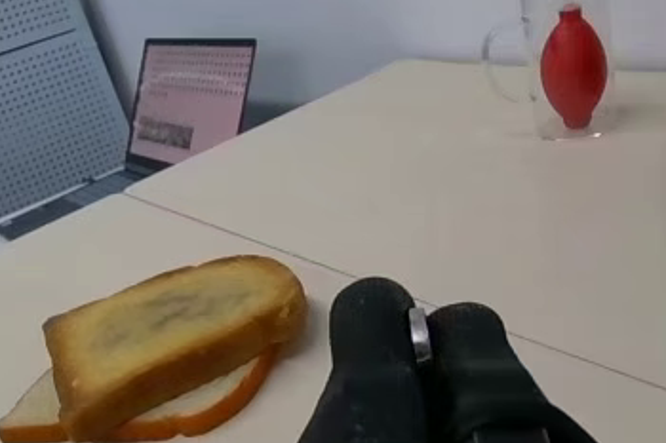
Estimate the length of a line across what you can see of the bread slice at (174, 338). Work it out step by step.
Actual size ≈ 13.5 cm
Endpoints: (55, 387), (301, 288)
Size in the image = sqrt((301 - 55)^2 + (387 - 288)^2) = 265 px
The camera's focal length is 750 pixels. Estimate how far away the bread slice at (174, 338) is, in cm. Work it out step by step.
Depth = focal length * actual size / size in the image = 750 * 13.5 / 265 = 38.2 cm
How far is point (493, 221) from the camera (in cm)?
48.6
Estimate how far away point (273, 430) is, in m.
0.351
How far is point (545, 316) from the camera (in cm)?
38.3
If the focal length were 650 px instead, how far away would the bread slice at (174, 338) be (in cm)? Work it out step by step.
Depth = focal length * actual size / size in the image = 650 * 13.5 / 265 = 33.1 cm
